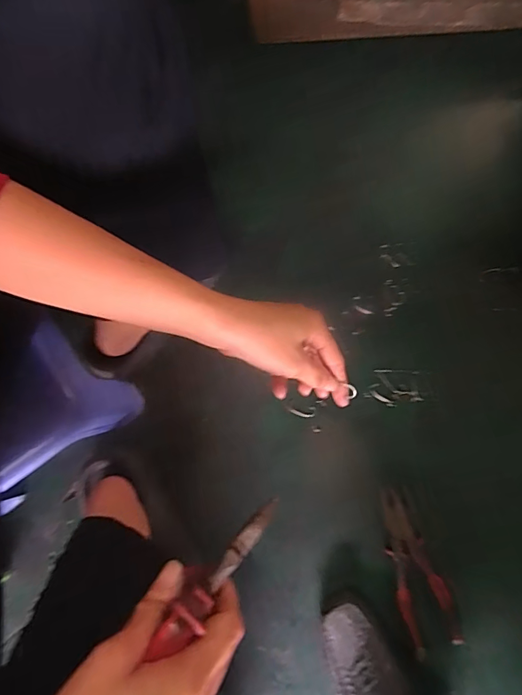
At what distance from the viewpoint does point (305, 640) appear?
589mm

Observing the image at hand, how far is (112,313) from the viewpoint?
317 mm

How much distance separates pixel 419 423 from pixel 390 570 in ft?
0.62

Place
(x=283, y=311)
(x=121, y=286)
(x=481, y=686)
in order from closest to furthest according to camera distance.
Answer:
1. (x=121, y=286)
2. (x=283, y=311)
3. (x=481, y=686)

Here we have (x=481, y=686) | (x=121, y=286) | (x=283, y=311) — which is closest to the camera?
(x=121, y=286)

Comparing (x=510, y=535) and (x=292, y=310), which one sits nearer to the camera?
(x=292, y=310)

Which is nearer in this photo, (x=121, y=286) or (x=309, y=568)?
(x=121, y=286)

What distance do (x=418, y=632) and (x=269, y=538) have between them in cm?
21.7

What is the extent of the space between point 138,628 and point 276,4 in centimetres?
85.3

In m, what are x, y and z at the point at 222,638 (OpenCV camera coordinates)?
(-0.019, 0.154, 0.260)

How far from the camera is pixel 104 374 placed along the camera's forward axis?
579 mm

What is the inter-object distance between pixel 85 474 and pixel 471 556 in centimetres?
52.9

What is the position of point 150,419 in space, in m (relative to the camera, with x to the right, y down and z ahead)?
(-0.148, 0.092, 0.622)

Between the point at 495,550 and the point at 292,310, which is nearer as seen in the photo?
the point at 292,310

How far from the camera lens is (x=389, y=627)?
0.58m

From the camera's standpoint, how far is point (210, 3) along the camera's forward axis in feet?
2.19

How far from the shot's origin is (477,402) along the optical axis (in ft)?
2.01

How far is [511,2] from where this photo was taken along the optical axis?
595 mm

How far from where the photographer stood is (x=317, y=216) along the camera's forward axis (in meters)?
0.64

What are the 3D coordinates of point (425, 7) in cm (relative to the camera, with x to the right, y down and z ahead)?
(27.6, -57.0, 60.9)

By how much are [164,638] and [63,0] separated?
384mm

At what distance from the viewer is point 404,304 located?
2.050 ft

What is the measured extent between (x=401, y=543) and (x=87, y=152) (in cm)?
59.1
